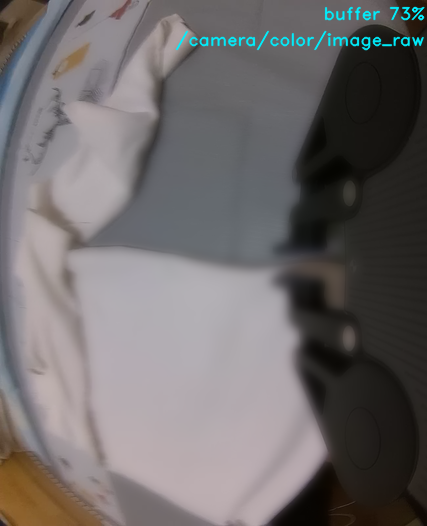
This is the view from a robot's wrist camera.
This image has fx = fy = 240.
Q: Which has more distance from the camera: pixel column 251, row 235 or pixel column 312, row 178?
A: From the camera's viewpoint, the farther of pixel column 312, row 178 and pixel column 251, row 235 is pixel column 251, row 235.
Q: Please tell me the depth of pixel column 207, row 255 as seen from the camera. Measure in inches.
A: The distance from the camera to pixel column 207, row 255 is 8.9 in.
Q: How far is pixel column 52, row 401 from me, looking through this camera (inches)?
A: Looking through the camera, pixel column 52, row 401 is about 14.5 in away.
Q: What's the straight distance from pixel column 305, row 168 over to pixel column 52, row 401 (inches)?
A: The actual distance between pixel column 305, row 168 and pixel column 52, row 401 is close to 22.7 in.
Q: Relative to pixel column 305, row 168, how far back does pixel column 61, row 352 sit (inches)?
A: The offset in depth of pixel column 61, row 352 relative to pixel column 305, row 168 is 9.9 in.
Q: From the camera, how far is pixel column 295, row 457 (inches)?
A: Measured from the camera, pixel column 295, row 457 is 8.3 in away.
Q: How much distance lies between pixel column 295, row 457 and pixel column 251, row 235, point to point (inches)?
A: The estimated distance from pixel column 251, row 235 to pixel column 295, row 457 is 10.0 in.
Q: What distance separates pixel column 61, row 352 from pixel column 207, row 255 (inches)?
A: A straight line from pixel column 61, row 352 to pixel column 207, row 255 would be 12.5 in long.
